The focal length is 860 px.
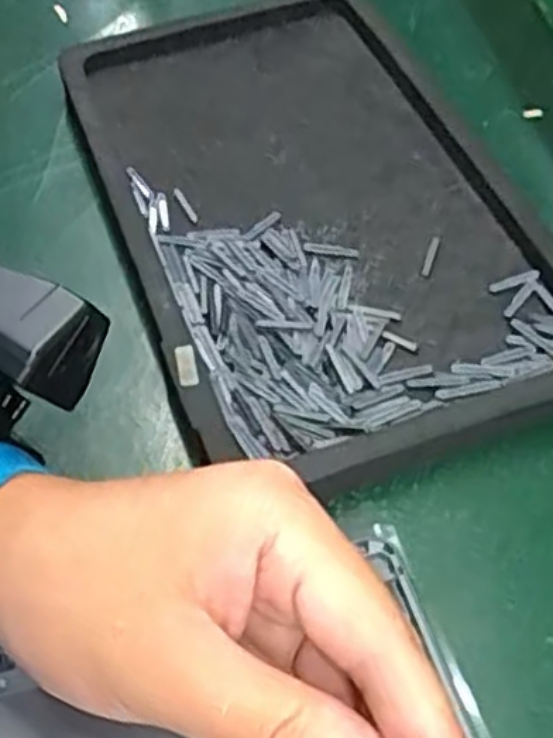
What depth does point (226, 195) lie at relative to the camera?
1.174 feet

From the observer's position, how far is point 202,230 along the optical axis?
34.5 centimetres

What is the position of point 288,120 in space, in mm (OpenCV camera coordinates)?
(5, -111, 380)

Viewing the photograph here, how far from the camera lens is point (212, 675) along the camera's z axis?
18.8 centimetres

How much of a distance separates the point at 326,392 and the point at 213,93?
16.6cm

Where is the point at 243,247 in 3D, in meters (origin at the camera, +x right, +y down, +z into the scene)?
(-0.013, -0.048, 0.341)

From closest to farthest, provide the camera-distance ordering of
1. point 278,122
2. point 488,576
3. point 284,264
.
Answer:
point 488,576, point 284,264, point 278,122

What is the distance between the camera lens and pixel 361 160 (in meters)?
0.37

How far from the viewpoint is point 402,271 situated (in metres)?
0.34

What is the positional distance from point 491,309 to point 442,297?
1.9cm

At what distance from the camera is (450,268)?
1.112 ft

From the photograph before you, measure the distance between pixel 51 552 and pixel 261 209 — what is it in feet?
0.64

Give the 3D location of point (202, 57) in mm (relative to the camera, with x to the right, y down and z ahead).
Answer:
(-35, -149, 401)

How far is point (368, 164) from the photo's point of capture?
36.8 centimetres

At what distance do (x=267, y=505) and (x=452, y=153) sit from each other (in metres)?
0.23

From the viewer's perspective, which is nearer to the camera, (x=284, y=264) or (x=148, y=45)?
(x=284, y=264)

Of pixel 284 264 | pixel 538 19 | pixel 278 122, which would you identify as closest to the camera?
pixel 284 264

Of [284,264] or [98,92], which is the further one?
[98,92]

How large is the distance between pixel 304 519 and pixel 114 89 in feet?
0.86

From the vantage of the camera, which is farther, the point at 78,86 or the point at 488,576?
the point at 78,86

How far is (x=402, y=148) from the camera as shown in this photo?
37.4cm

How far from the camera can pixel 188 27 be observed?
0.41 m

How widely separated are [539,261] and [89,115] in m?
0.20
